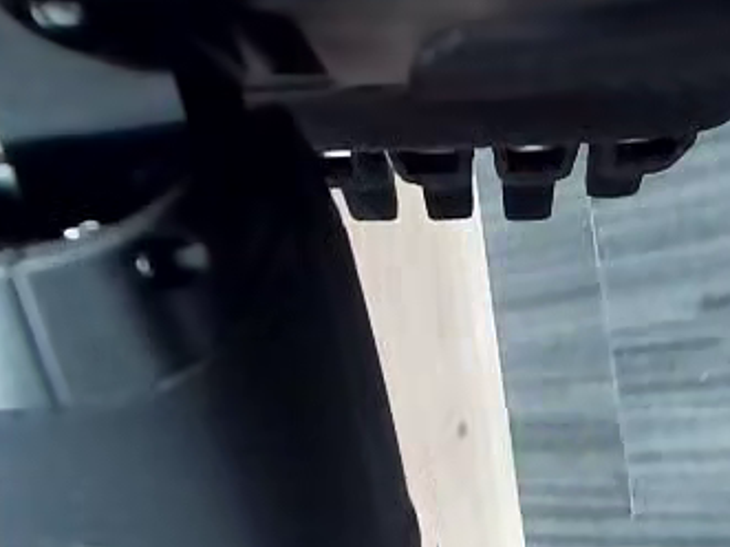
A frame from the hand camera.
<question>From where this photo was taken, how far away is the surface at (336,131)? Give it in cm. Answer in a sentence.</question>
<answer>The depth of the surface at (336,131) is 7.5 cm.</answer>
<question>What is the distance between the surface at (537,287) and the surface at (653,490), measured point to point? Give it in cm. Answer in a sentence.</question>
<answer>The vector from the surface at (537,287) to the surface at (653,490) has a length of 22.5 cm.</answer>
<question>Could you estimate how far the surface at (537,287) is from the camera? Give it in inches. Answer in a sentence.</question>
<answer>The surface at (537,287) sits 26.1 in from the camera.</answer>
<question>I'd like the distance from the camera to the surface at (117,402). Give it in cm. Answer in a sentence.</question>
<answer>The depth of the surface at (117,402) is 5.5 cm.</answer>
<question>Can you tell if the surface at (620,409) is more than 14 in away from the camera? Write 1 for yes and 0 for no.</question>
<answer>1</answer>
